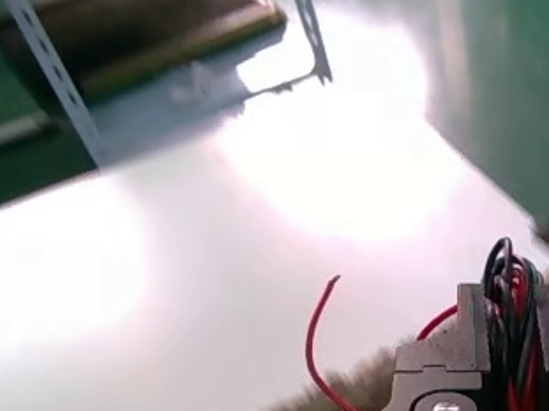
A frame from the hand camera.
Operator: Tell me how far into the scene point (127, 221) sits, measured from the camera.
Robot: Roughly 832 millimetres.
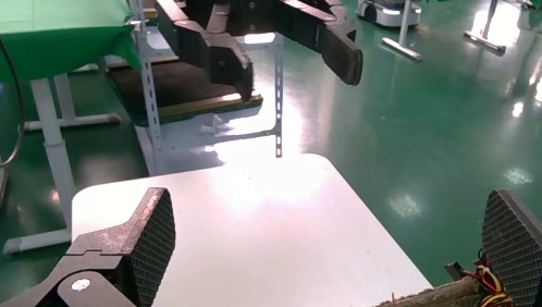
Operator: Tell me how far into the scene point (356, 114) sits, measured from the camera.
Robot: Roughly 2803 millimetres.
